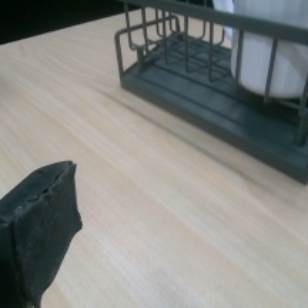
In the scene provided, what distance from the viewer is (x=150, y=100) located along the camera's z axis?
0.327 metres

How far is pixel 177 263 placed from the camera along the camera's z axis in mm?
180

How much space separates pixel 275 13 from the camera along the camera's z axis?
18.7cm

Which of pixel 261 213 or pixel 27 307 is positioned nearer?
pixel 27 307

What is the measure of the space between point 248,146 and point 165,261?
0.118 metres

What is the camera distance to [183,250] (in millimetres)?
187

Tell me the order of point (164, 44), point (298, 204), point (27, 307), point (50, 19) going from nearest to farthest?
1. point (27, 307)
2. point (298, 204)
3. point (164, 44)
4. point (50, 19)

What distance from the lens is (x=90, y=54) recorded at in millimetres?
451

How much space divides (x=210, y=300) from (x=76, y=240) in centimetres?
9.0

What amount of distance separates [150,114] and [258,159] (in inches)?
4.63

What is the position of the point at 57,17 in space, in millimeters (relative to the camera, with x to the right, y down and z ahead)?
(-292, -415, 954)

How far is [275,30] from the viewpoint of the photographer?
187mm

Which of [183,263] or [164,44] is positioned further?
[164,44]

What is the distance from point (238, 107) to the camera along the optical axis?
0.268 m

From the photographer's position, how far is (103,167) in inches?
9.92

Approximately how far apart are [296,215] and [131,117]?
0.176 metres

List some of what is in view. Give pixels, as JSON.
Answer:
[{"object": "basket", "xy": [207, 76]}]

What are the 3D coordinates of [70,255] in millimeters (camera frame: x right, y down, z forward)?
(-50, 62, 189)
